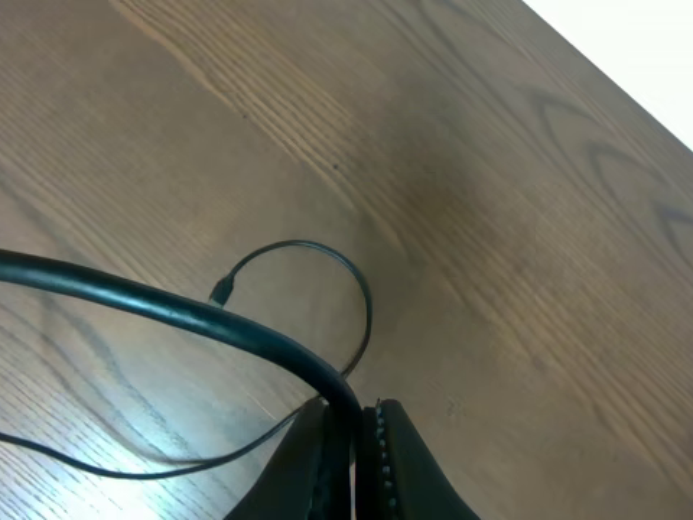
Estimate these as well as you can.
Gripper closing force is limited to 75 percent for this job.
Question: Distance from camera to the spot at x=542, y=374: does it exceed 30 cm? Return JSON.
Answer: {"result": true}

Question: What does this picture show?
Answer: A wrist or gripper camera looks down on a brown wood-grain surface, with a thin black cable lying on it and a thicker black cable crossing in front of dark gripper jaws.

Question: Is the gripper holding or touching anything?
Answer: The thick black cable runs down to the jaws and seems to meet them, but the photo doesn't clearly show whether they are gripping it.

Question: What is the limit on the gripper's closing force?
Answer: The closing force is limited to 75 percent.

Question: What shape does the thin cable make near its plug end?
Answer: It curves round in an open loop.

